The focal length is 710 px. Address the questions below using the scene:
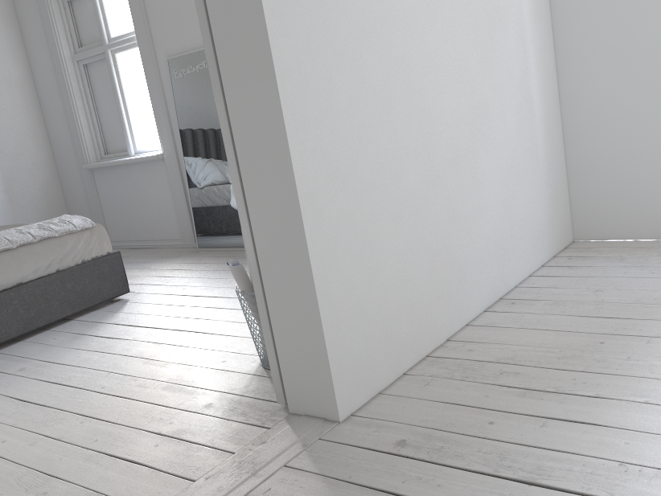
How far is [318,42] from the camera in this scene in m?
2.28

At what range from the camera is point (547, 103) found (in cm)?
380

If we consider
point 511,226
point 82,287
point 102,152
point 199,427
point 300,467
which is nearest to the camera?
point 300,467

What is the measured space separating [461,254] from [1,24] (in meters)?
5.46

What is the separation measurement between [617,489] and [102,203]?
19.0ft

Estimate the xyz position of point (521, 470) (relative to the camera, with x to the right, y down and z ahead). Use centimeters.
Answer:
(51, 59, 191)

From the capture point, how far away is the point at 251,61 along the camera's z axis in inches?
85.2

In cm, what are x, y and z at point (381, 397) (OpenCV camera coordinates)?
(18, 52, 250)

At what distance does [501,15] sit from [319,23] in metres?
1.40

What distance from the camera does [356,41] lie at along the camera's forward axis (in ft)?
8.04

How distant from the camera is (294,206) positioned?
2220 mm

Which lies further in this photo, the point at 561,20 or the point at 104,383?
the point at 561,20

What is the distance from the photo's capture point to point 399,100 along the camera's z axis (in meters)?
2.66

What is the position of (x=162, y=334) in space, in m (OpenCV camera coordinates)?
(-0.88, 0.45, 3.68)

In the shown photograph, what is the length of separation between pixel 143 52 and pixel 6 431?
3782 mm

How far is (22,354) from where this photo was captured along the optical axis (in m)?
3.77

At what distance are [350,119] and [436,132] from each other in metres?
0.58

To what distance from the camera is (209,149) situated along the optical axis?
5.53 metres

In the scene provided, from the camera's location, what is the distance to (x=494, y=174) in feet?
10.8

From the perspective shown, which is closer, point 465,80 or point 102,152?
point 465,80

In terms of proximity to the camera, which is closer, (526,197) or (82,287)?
(526,197)

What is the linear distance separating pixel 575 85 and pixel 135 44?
3.70 meters

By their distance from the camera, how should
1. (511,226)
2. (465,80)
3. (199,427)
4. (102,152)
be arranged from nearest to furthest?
(199,427), (465,80), (511,226), (102,152)
